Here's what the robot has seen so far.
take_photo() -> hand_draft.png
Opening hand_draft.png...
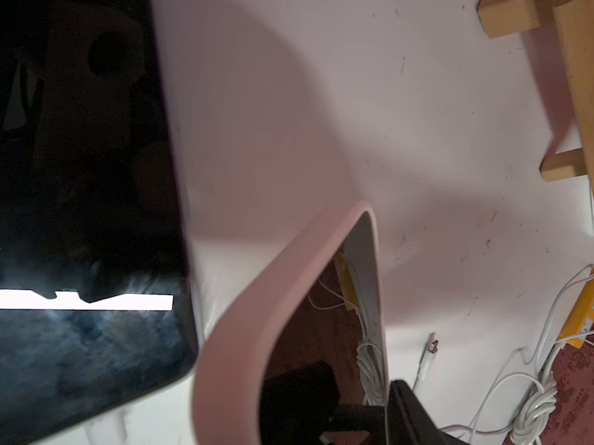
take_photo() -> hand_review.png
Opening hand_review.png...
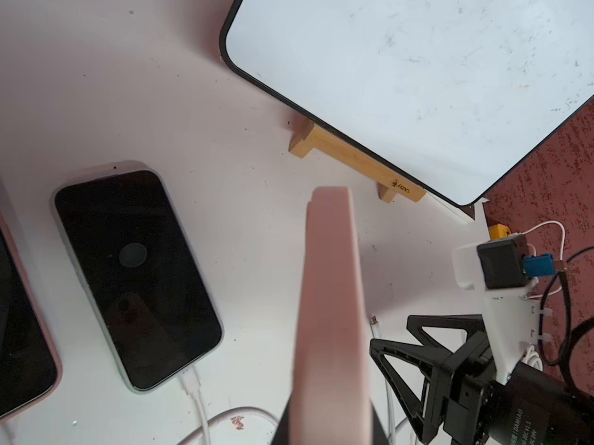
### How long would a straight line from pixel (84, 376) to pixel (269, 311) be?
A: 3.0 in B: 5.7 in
B

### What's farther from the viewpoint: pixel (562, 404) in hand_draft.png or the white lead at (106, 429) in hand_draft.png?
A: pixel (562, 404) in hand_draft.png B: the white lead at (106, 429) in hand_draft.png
A

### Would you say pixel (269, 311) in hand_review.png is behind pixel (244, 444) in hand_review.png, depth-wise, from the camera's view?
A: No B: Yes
B

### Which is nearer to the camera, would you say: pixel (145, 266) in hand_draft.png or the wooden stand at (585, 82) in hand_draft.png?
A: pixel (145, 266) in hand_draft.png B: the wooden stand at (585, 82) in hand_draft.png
A

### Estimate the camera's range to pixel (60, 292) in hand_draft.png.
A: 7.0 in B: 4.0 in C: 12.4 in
B

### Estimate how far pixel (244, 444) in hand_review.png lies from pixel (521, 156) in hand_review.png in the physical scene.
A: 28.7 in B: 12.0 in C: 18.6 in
C

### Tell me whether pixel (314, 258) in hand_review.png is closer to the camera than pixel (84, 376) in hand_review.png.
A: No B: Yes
B

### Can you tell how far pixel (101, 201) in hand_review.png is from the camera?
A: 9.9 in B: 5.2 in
A

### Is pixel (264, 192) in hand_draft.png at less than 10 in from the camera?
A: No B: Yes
B

